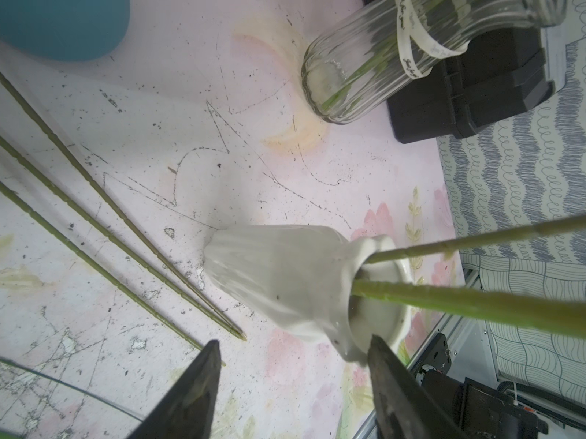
- camera to pixel <39, 161> distance pls
- About 17.4 centimeters
- What is the depth value of pixel <226, 29>?
- About 25.4 centimeters
- Distance of pixel <256, 40> from the lens?
- About 27.4 centimeters
- I'd like the distance from the camera to pixel <268, 127>.
- About 28.0 centimeters
- Determine the distance from pixel <39, 161> to pixel <550, 263>.
- About 76.2 centimeters
- What's the distance from my viewpoint to pixel <550, 263>?
- About 48.4 centimeters
- What is the depth value of pixel <267, 130>?
- About 27.9 centimeters
